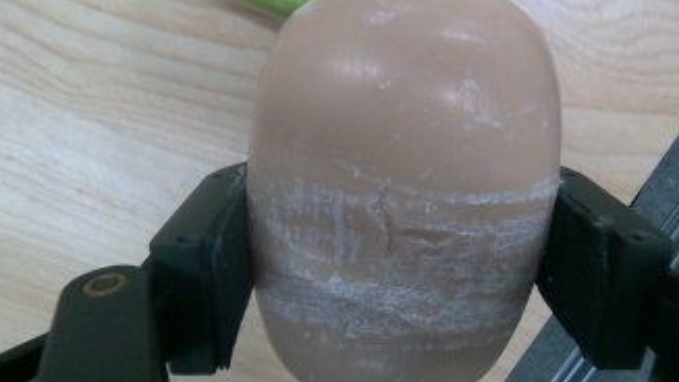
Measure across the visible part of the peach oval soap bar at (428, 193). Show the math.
True span: about 5.4 cm
Edge pixels: (247, 185), (554, 200)
Span in pixels = sqrt((554 - 247)^2 + (200 - 185)^2) = 307 px
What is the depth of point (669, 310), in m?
0.07
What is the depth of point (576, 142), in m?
0.17
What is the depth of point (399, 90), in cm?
6.7
